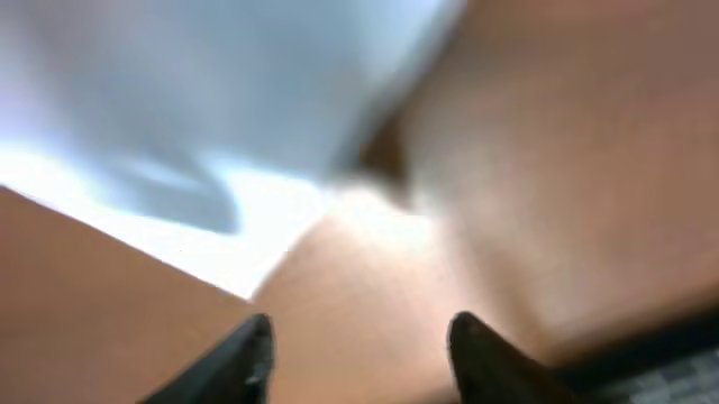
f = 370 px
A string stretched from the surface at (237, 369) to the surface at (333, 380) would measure 98 mm.
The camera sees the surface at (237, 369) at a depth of 70 mm.
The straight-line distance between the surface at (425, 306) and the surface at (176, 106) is 107 mm.
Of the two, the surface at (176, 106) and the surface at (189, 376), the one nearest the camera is the surface at (189, 376).
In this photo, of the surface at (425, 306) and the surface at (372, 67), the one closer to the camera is the surface at (372, 67).
